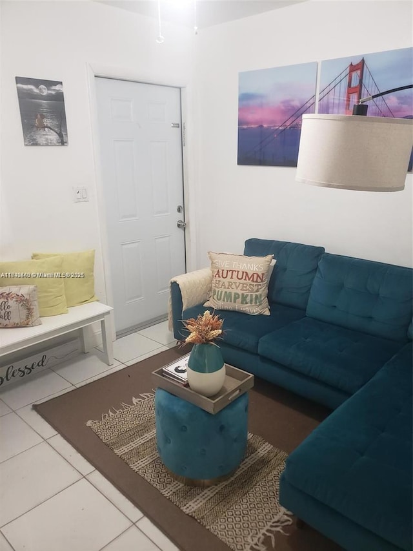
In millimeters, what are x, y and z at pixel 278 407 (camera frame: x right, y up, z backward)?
(464, -853, -2611)

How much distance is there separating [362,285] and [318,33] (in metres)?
1.85

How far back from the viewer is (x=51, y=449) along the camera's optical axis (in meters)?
2.28

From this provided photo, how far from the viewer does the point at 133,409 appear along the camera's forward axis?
261cm

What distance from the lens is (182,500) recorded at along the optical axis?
6.35ft

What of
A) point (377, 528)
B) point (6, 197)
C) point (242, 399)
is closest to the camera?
point (377, 528)

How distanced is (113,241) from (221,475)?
2.20 metres

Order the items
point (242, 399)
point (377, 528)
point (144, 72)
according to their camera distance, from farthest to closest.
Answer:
point (144, 72), point (242, 399), point (377, 528)

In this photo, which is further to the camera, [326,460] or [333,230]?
[333,230]

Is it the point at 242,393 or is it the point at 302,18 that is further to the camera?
the point at 302,18

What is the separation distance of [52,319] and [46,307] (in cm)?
10

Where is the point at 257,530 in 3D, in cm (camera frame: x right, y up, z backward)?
(23, -112, -179)

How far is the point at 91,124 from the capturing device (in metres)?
3.14

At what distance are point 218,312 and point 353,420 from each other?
1421 mm

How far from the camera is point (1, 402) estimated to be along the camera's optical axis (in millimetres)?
2703

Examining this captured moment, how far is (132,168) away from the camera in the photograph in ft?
11.7

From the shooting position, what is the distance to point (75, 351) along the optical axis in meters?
3.31

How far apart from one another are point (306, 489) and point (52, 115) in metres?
2.81

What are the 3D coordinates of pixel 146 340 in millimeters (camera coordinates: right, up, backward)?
(-535, -584, -3631)

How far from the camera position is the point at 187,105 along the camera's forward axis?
12.5 feet

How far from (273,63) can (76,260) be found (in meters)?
2.21

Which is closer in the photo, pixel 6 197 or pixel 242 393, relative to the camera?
pixel 242 393

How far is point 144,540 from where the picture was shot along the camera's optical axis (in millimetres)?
1763
